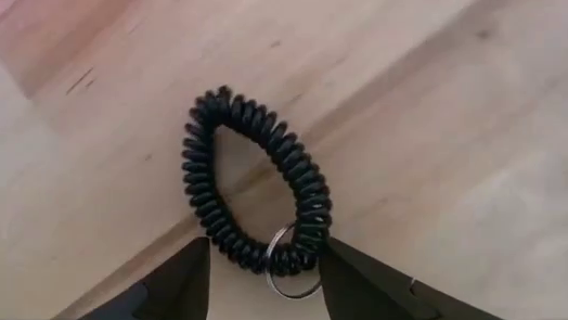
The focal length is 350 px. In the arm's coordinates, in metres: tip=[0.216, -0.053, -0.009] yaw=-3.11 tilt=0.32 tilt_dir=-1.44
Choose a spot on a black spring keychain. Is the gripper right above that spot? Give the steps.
Black spring keychain: pixel (276, 259)
Going straight down, the gripper lands at: (267, 254)
Gap right in the picture ≈ 0.003 m
Gap up in the picture ≈ 0.000 m
Picture right, in the arm's axes = (cos(yaw), sin(yaw)) = (cos(-3.11), sin(-3.11)) = (-1.000, -0.032)
Picture up, in the arm's axes = (-sin(yaw), cos(yaw)) = (0.032, -1.000)
Move = gap right × picture right + gap up × picture up = 0.003 × (-1.000, -0.032) + 0.000 × (0.032, -1.000) = (-0.003, 0.000) m
New position = tip + move = (0.216, -0.053) + (-0.003, 0.000) = (0.213, -0.053) m
Distance to move = √((-0.003)² + 0.000²) = 0.003 m
Lined up (within 0.02 m)? 0.003 < 0.02, so yes
